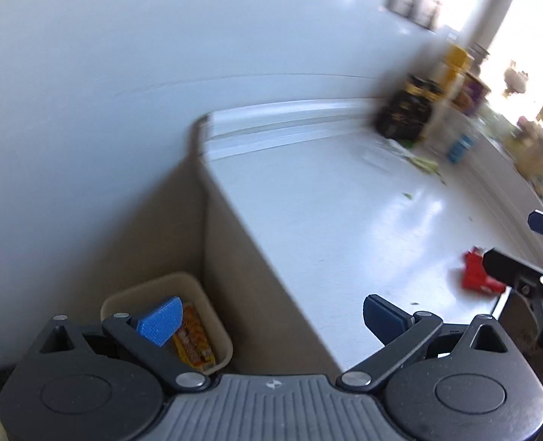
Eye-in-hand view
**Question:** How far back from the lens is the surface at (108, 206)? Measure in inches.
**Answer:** 13 in.

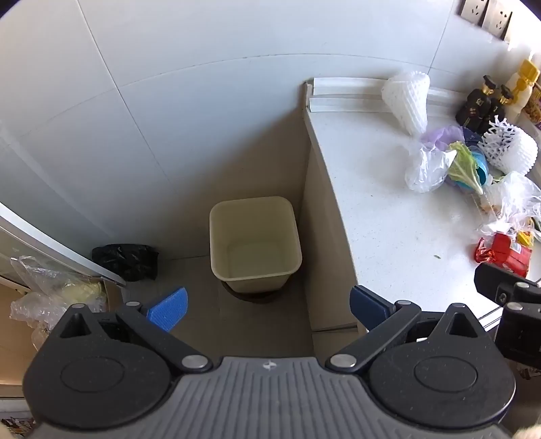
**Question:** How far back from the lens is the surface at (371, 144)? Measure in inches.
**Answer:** 16 in.

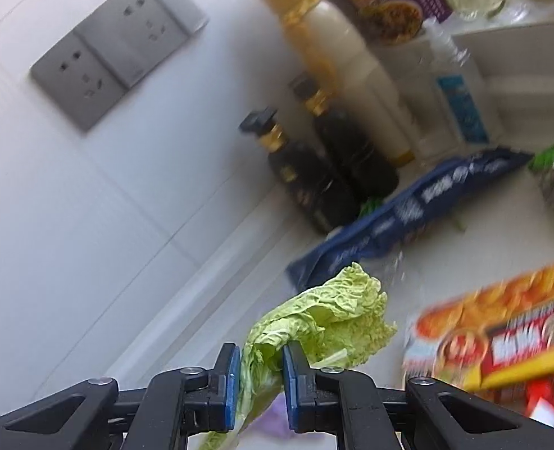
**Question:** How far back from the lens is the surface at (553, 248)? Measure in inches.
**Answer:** 10 in.

